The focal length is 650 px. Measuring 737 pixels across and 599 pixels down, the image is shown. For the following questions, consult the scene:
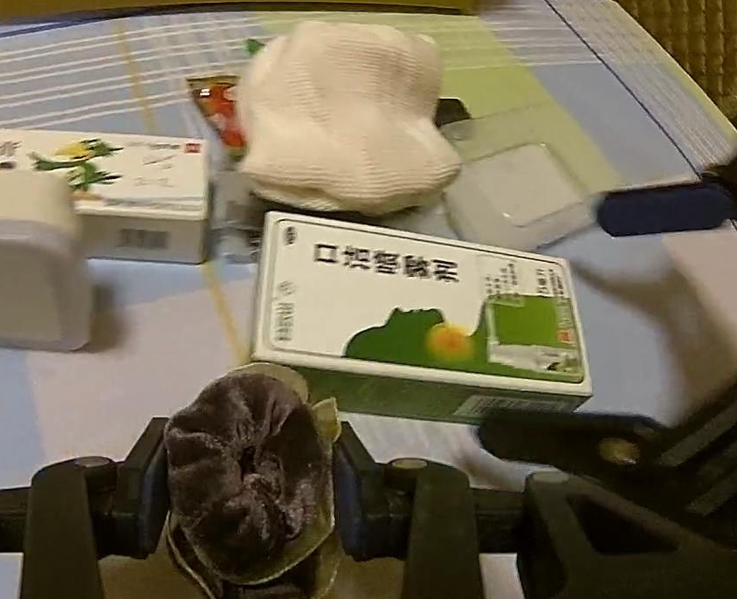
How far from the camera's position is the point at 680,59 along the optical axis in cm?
79.8

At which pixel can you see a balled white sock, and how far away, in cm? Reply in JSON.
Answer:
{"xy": [344, 128], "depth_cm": 21.8}

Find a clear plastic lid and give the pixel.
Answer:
[519,185]

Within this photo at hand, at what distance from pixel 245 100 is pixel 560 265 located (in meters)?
0.130

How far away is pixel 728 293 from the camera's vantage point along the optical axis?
31.3 cm

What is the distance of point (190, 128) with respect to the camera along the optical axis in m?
0.267

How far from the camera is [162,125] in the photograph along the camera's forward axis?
0.265 meters

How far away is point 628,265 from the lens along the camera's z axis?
0.300 m

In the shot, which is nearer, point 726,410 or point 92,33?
point 726,410

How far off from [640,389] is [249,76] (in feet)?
0.666

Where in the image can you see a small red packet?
[217,111]

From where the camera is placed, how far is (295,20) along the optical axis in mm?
330

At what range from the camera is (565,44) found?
0.399m

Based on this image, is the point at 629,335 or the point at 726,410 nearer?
the point at 726,410

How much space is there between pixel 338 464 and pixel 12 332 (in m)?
0.120

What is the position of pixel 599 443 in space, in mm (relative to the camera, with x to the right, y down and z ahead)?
(58, 35, 153)

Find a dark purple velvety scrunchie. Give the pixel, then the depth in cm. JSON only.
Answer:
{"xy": [245, 484], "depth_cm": 12.4}

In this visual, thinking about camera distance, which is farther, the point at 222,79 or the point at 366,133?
the point at 222,79

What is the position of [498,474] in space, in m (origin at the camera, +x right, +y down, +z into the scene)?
(0.047, 0.061, 0.221)

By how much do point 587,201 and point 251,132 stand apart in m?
0.182

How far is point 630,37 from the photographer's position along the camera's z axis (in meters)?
0.436
